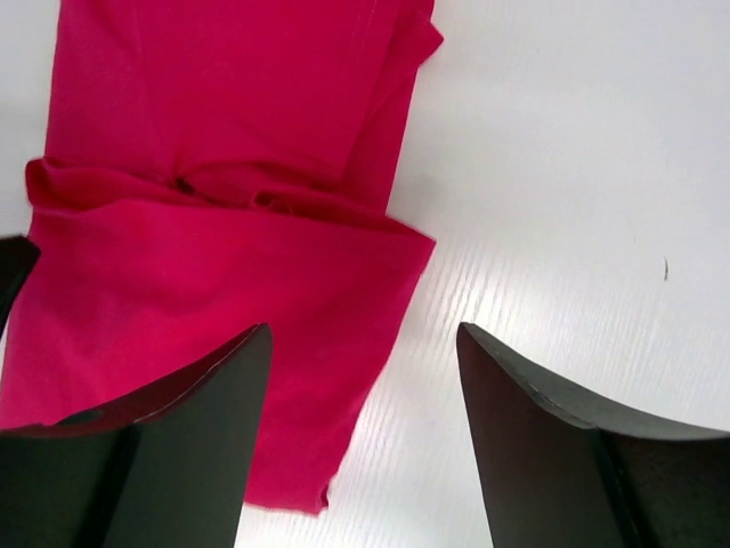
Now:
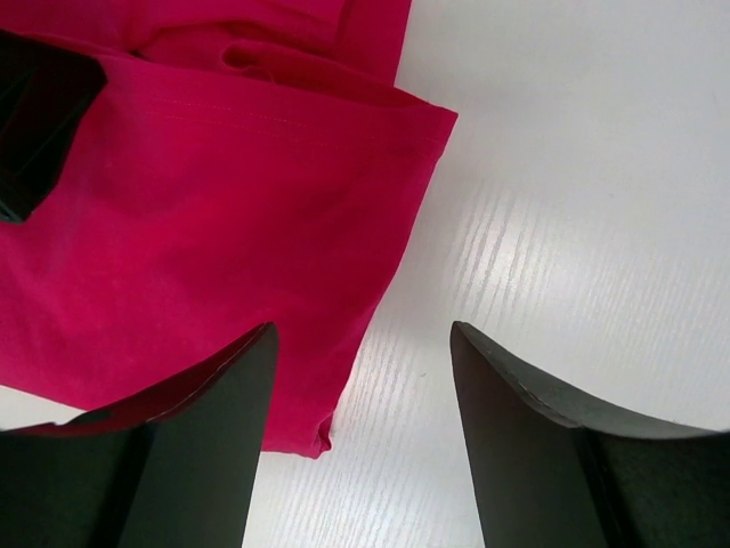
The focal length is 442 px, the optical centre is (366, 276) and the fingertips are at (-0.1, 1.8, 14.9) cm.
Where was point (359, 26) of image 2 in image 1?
[359, 169]
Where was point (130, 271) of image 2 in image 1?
[164, 354]
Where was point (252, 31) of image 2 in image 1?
[278, 169]
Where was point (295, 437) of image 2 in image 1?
[301, 498]
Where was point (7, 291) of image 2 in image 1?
[55, 369]
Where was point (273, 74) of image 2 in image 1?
[291, 206]
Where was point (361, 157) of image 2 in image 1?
[361, 268]
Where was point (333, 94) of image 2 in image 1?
[339, 220]
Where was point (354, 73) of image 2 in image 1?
[355, 205]
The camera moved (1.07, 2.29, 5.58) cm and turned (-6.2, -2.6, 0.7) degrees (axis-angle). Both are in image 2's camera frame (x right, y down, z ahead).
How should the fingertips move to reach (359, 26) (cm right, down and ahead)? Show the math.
Match in image 1: (359, 169)
Lens distortion: small
With the camera's turn undone = (359, 169) rotated by (6.2, 2.6, -0.7) degrees = (378, 117)
Disparity in y = 117 - 26 = 91 px
Pixels from centre = 117 - 276 = -159 px
Depth = (focal length * move down - pixels from centre * move ahead) / disparity = (442 * 2.29 - (-159) * 5.58) / 91 = (1012.18 - (-887.22)) / 91 = 1899.4 / 91 = 20.9 cm
Right of the camera = (x - centre x) * depth / focal length = (359 - 366) * 20.9 / 442 = -0.3 cm
Down from the camera = (y - centre y) * depth / focal length = (26 - 276) * 20.9 / 442 = -11.8 cm
From the fingertips = (right, down, depth) - fingertips = (-0.3, -11.8, 20.9) - (-0.1, 1.8, 14.9) = (-0.2, -13.6, 6.0) cm
Between the fingers? no
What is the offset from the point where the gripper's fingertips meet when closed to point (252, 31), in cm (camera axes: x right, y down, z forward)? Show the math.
Match in image 1: (278, 169)
Lens distortion: small
With the camera's turn undone = (278, 169) rotated by (6.2, 2.6, -0.7) degrees = (295, 119)
Disparity in y = 119 - 31 = 88 px
Pixels from centre = 119 - 276 = -157 px
Depth = (focal length * move down - pixels from centre * move ahead) / disparity = (442 * 2.29 - (-157) * 5.58) / 88 = (1012.18 - (-876.06)) / 88 = 1888.24 / 88 = 21.5 cm
Right of the camera = (x - centre x) * depth / focal length = (252 - 366) * 21.5 / 442 = -5.5 cm
Down from the camera = (y - centre y) * depth / focal length = (31 - 276) * 21.5 / 442 = -11.9 cm
From the fingertips = (right, down, depth) - fingertips = (-5.5, -11.9, 21.5) - (-0.1, 1.8, 14.9) = (-5.4, -13.7, 6.6) cm
Between the fingers? no
